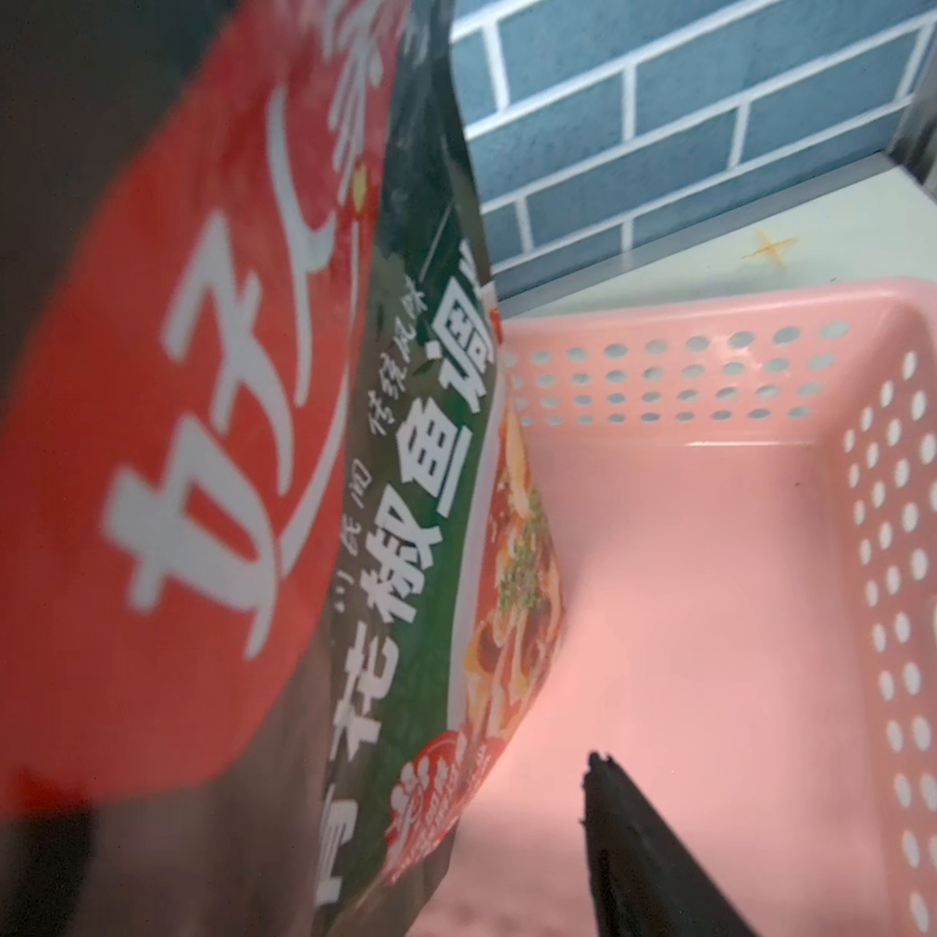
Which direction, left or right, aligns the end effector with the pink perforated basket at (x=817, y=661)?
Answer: right
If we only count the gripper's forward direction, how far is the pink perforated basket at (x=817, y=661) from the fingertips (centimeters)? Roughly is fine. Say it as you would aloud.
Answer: nine centimetres
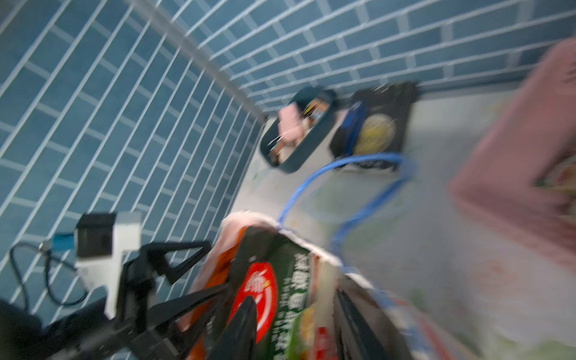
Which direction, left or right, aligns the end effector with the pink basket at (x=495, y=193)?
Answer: right
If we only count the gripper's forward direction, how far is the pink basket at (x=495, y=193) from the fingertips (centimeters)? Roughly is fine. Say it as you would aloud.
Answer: twenty-three centimetres
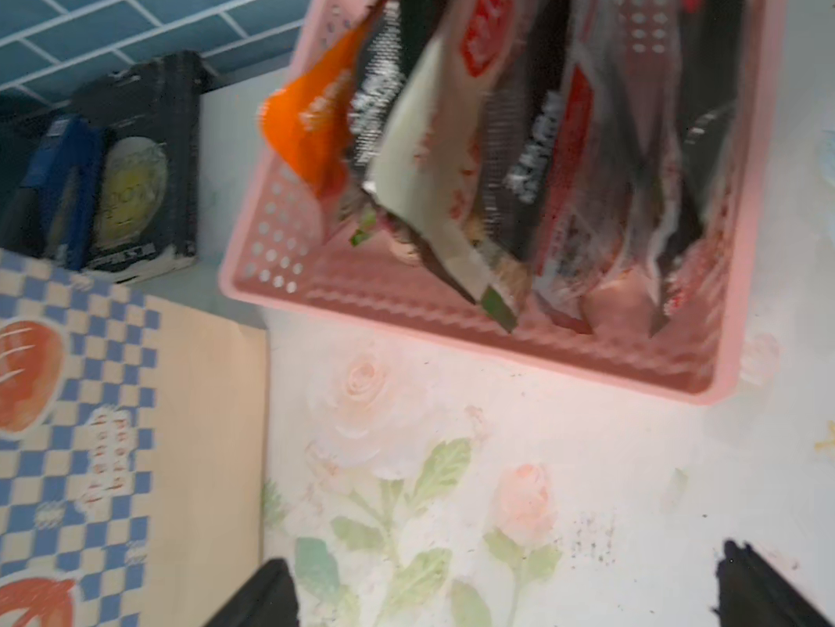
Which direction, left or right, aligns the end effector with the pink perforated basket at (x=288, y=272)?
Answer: left
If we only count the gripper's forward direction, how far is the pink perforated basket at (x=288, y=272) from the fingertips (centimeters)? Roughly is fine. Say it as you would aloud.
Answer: thirty-one centimetres
